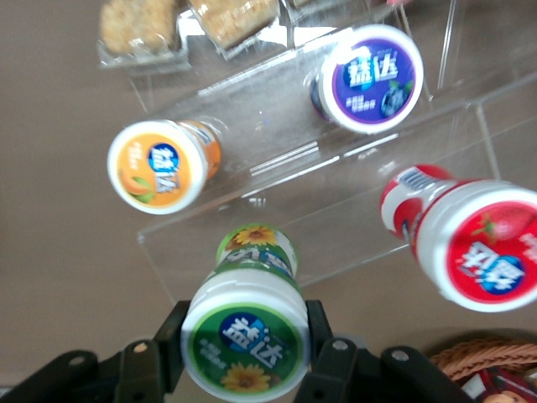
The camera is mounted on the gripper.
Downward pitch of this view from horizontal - 76°
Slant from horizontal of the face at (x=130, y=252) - 0°
